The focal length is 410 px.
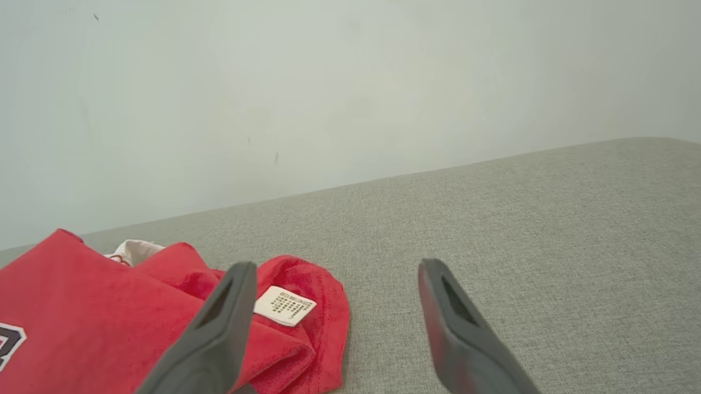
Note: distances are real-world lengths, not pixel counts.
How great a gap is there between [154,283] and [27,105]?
60.2cm

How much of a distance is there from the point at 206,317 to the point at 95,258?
17.1 cm

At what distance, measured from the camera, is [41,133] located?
0.644 metres

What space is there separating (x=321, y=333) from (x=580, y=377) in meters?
0.137

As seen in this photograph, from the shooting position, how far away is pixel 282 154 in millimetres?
649

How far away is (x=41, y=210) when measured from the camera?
0.701 m

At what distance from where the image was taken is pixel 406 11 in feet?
1.851

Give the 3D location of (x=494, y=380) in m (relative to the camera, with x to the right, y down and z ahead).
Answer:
(0.026, 0.033, 0.070)

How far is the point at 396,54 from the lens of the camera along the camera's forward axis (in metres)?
0.586

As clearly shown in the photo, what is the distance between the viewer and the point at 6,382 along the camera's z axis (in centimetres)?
18.9

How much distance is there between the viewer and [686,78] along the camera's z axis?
587mm

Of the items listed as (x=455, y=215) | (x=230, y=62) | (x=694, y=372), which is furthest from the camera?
(x=230, y=62)

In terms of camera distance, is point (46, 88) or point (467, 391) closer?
point (467, 391)

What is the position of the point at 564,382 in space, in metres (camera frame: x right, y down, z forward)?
(0.107, 0.093, 0.195)

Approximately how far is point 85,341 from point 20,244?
725 mm

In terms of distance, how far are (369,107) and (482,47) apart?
0.175 m

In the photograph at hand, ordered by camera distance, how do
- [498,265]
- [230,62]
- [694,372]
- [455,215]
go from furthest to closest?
[230,62]
[455,215]
[498,265]
[694,372]

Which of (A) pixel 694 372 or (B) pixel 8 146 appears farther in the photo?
(B) pixel 8 146

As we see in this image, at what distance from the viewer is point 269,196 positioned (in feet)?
2.229

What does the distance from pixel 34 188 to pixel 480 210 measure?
731 millimetres

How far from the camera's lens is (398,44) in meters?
0.580

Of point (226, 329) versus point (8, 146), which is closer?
point (226, 329)

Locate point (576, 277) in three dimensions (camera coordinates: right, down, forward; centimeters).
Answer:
(14.5, 5.2, 25.5)
